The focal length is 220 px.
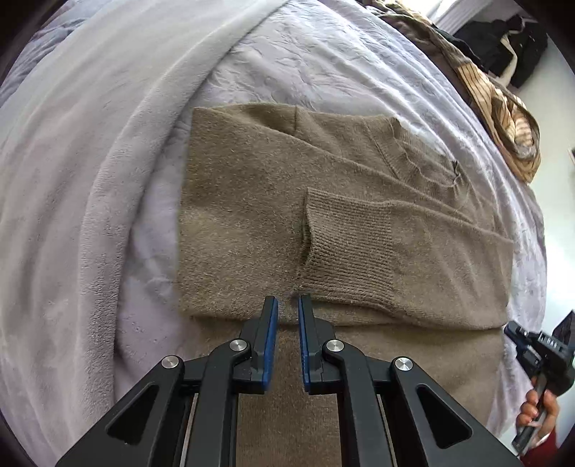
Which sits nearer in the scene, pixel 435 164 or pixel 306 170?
pixel 306 170

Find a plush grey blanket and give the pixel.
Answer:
[72,179]

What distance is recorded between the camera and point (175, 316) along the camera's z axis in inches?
4.91

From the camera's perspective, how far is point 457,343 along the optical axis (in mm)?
169

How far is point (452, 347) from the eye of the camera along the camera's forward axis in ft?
0.54

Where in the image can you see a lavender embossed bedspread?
[323, 54]

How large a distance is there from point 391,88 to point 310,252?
0.27 m

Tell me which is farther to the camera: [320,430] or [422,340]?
[422,340]

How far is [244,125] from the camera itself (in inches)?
6.05

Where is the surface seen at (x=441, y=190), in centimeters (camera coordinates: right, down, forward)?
(17.5, -6.3, 20.5)

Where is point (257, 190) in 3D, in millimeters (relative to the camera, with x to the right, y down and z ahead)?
(-21, -38, 148)

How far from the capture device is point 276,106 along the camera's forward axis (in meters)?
0.17

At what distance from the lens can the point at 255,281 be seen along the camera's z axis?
0.13 metres

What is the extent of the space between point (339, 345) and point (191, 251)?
10.1cm

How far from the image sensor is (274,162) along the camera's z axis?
0.508 ft

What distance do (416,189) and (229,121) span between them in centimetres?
18.8

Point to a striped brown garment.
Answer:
[503, 119]

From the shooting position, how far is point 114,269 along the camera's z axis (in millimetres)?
109

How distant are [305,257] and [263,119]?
122 mm

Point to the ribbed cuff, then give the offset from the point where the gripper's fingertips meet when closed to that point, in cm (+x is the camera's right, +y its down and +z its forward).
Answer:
(341, 244), offset (3.7, -3.5, 2.1)

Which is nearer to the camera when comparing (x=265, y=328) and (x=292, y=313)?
(x=265, y=328)

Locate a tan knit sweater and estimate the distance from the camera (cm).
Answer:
(244, 215), 14.4 cm
